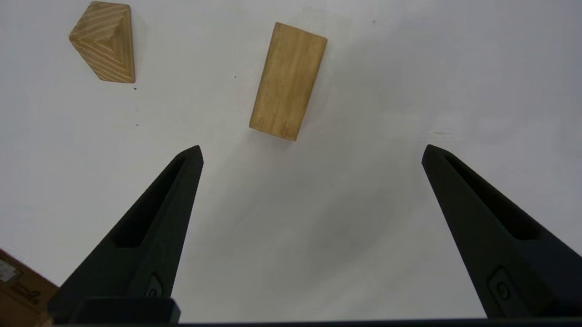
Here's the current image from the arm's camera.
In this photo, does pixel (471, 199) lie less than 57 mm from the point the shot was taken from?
No.
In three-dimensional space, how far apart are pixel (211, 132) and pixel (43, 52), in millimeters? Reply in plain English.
The real-world distance between pixel (211, 132) and pixel (43, 52) is approximately 121 mm.
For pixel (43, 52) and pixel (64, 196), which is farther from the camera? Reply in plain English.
Looking at pixel (43, 52) and pixel (64, 196), the one further back is pixel (64, 196).
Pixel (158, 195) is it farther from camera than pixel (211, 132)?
No.
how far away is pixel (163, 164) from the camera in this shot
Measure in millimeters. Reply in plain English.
From where the picture was taken, pixel (163, 164) is about 214 mm away.
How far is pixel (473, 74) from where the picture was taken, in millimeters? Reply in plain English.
Pixel (473, 74) appears at a camera distance of 184 mm.
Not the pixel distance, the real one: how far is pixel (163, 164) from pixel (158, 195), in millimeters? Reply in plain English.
The straight-line distance between pixel (163, 164) and pixel (158, 195) is 133 mm.
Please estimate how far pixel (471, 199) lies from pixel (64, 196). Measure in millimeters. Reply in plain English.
The real-world distance between pixel (471, 199) and pixel (64, 196) is approximately 273 mm.
